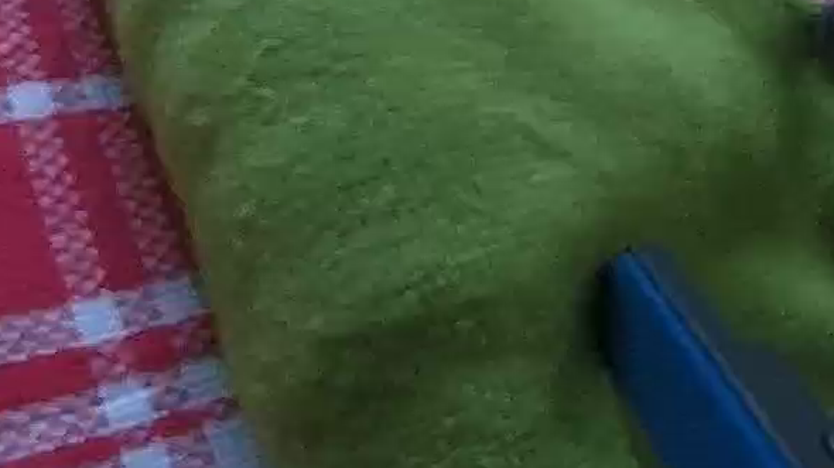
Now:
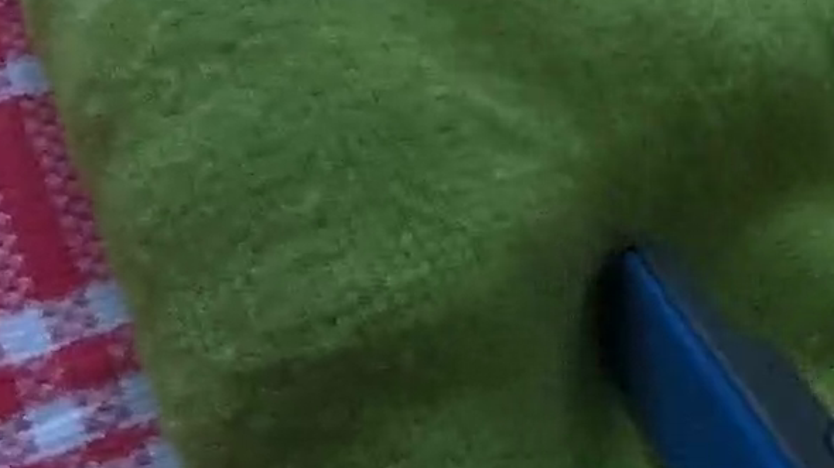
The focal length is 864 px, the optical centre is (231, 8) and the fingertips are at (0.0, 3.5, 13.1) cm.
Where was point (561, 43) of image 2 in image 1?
[584, 78]
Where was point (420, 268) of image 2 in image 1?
[473, 251]
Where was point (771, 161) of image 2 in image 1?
[734, 209]
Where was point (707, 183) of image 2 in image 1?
[692, 214]
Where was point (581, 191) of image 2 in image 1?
[607, 198]
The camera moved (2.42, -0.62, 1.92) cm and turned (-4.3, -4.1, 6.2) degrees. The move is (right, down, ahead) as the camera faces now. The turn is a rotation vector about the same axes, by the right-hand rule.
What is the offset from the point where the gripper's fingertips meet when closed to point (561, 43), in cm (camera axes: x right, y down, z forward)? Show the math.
In image 1: (584, 78)
Lens distortion: too large to triangulate
Estimated depth ≈ 12.0 cm
Right of the camera ≈ 4.8 cm
Down from the camera ≈ 0.5 cm
Offset = (right, down, depth) - fingertips = (4.8, 0.5, 12.0) - (0.0, 3.5, 13.1) = (4.8, -3.0, -1.1) cm
Would the fingertips close on that exact spot? no
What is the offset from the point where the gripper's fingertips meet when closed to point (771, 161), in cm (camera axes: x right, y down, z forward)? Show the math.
In image 1: (734, 209)
Lens distortion: too large to triangulate
Estimated depth ≈ 13.1 cm
Right of the camera ≈ 9.6 cm
Down from the camera ≈ 2.7 cm
Offset = (right, down, depth) - fingertips = (9.6, 2.7, 13.1) - (0.0, 3.5, 13.1) = (9.6, -0.8, 0.0) cm
Would the fingertips close on that exact spot? no
